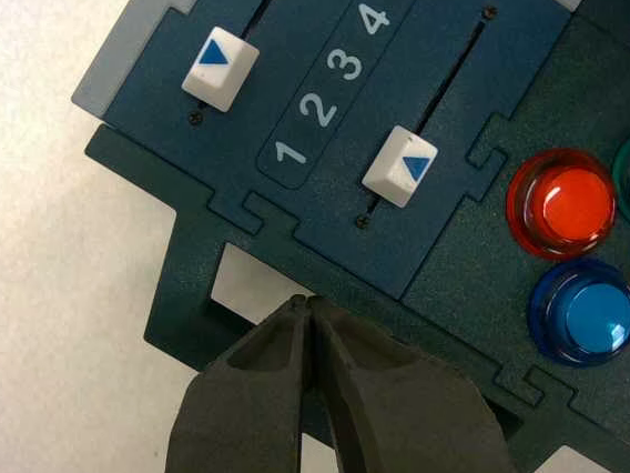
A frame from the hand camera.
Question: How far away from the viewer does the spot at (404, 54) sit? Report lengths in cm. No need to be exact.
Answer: Looks like 14 centimeters.

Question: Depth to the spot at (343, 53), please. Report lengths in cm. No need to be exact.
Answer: Estimated at 14 centimeters.

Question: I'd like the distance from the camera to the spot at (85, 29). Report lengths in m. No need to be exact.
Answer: Looks like 0.21 meters.

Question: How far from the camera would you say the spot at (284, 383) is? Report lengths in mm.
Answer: Around 83 millimeters.

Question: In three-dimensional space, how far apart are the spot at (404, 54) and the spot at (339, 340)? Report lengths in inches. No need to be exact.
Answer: Around 3 inches, point to point.

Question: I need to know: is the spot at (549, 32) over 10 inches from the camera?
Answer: No.

